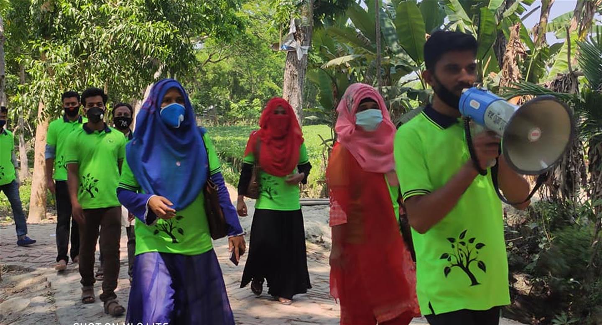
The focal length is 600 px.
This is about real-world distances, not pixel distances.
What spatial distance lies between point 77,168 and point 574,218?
607cm

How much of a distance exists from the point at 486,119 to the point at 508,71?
29.0ft

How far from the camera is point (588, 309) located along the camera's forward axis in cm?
638

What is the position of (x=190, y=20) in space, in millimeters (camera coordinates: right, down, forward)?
(-2219, -2841, 11922)

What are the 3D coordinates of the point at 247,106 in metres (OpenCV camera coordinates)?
(-4.41, -4.63, 48.97)

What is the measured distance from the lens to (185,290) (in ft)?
10.9

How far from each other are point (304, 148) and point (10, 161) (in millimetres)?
4946

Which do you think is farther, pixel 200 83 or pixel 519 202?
pixel 200 83

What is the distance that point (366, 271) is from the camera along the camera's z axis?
350 centimetres

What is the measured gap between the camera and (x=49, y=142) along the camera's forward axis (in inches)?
260

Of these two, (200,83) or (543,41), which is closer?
(543,41)

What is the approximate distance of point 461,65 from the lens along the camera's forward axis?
7.39 ft

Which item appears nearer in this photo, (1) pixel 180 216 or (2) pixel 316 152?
(1) pixel 180 216

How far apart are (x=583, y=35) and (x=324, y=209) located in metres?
4.99

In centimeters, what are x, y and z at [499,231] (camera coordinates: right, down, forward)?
(79, 28, 237)

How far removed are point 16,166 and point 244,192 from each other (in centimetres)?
500

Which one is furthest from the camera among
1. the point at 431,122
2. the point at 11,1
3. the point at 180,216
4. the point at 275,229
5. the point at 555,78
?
the point at 11,1

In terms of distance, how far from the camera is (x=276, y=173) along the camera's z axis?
5.56m

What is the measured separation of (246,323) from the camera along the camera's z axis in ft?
16.4

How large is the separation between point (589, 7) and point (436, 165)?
829cm

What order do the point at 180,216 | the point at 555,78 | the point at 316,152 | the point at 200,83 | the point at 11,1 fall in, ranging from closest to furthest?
1. the point at 180,216
2. the point at 555,78
3. the point at 11,1
4. the point at 316,152
5. the point at 200,83

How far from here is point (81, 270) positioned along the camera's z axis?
17.6ft

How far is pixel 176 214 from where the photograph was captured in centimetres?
334
